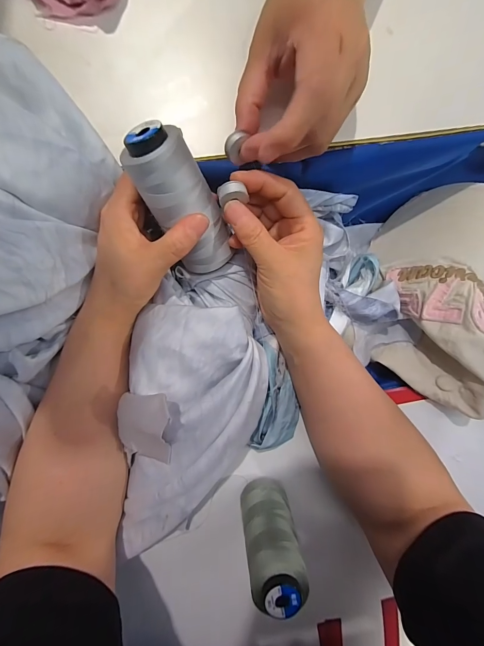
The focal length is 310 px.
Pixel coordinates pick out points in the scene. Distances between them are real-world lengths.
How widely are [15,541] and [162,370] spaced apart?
0.570ft

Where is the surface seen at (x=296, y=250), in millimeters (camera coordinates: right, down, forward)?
(41, -54, 233)

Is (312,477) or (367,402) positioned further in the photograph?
(312,477)

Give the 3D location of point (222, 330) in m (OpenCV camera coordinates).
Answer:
(-0.015, 0.006, 0.237)

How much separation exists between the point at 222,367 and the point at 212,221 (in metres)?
0.112

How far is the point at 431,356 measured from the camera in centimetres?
32.5

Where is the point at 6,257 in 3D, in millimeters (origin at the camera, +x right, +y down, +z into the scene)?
(-162, -45, 214)

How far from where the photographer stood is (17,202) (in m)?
0.214

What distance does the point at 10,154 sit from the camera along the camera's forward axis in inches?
8.01

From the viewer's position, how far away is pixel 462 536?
22.4 centimetres

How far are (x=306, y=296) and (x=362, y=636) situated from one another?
380mm

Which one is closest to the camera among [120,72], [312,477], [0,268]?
[0,268]

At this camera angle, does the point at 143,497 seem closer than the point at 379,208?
Yes

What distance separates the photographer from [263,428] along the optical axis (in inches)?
11.59

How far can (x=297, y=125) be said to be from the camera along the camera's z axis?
0.551 ft

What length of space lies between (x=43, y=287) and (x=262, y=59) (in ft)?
0.699

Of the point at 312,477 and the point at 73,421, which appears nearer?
the point at 73,421

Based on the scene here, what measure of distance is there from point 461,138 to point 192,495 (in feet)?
1.246

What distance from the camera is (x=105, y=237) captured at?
0.235 metres

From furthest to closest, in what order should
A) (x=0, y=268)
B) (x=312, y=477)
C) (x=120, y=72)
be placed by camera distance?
(x=312, y=477)
(x=120, y=72)
(x=0, y=268)

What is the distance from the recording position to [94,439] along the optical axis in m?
0.244

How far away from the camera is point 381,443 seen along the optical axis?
25.5 centimetres

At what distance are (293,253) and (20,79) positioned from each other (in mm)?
232
